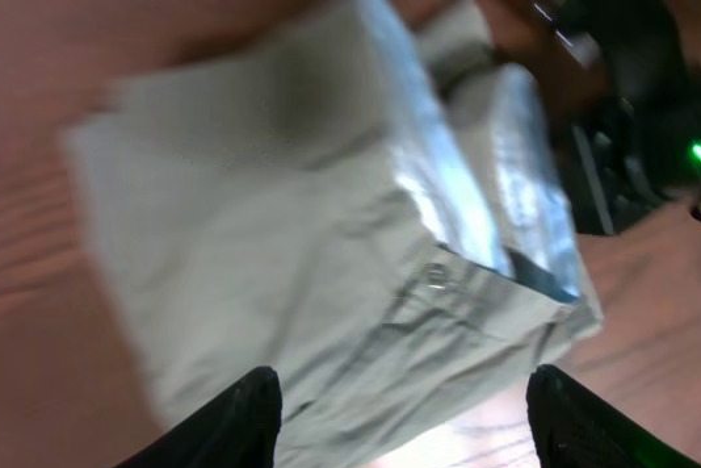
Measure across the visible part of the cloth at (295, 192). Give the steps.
Real size ≈ 28.9 cm
Edges: (228, 58), (416, 434)
Size in pixels = √((416 − 228)² + (434 − 58)²) = 420 px
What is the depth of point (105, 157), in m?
0.289
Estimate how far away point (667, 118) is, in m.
0.193
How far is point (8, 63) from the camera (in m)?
0.281
